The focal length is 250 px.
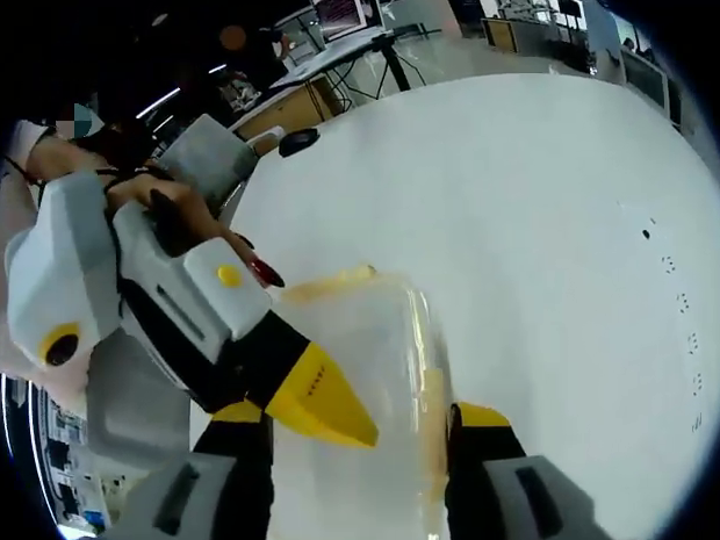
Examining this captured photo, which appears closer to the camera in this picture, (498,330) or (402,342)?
(498,330)

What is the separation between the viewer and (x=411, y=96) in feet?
1.341

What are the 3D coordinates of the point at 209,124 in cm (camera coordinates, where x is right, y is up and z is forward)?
(-79.1, 79.1, 94.8)

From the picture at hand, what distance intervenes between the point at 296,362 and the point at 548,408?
0.549 feet

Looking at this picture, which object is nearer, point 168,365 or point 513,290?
point 168,365

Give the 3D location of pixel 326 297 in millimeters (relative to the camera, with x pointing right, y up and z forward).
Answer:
(-32, -27, 230)

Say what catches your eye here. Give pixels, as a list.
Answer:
- yellow latch (433, 395)

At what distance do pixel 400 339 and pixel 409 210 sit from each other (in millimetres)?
133

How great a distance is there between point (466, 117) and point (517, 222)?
22.5cm

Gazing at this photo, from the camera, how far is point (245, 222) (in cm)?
39.4

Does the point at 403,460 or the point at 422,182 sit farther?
the point at 422,182

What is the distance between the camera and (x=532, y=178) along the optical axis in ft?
0.664

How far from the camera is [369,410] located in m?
0.163

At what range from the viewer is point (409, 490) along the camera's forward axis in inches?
4.62

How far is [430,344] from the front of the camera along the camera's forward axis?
16.9 centimetres

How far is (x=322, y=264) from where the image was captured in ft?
0.850

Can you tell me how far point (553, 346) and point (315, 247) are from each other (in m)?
0.254

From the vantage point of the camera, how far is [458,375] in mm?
151
